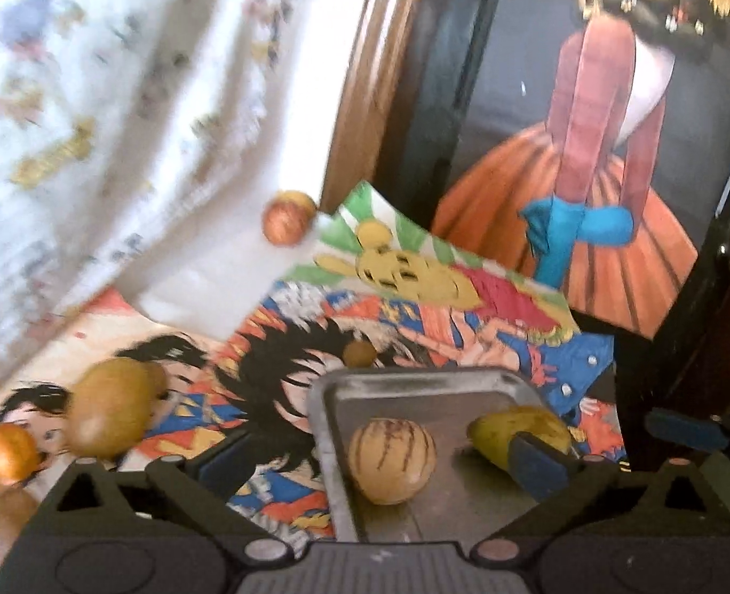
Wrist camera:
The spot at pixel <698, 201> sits 613 mm from the camera.
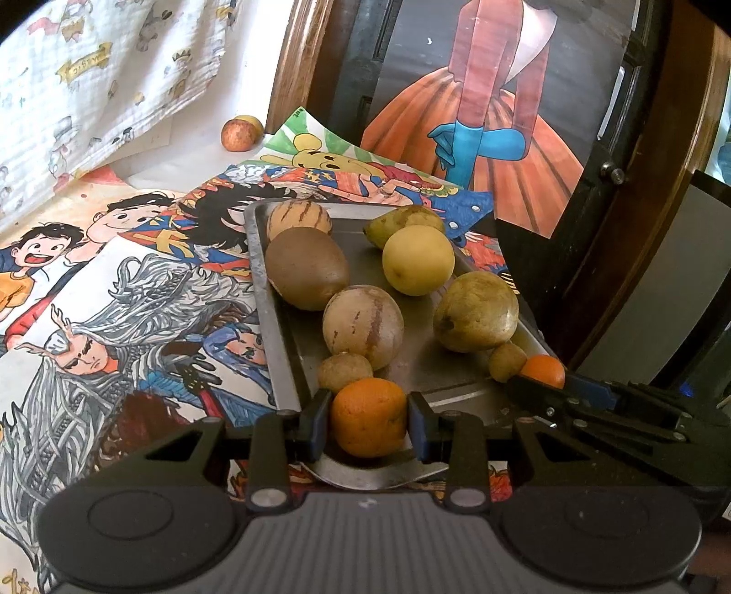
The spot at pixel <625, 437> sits 101 mm from the camera.
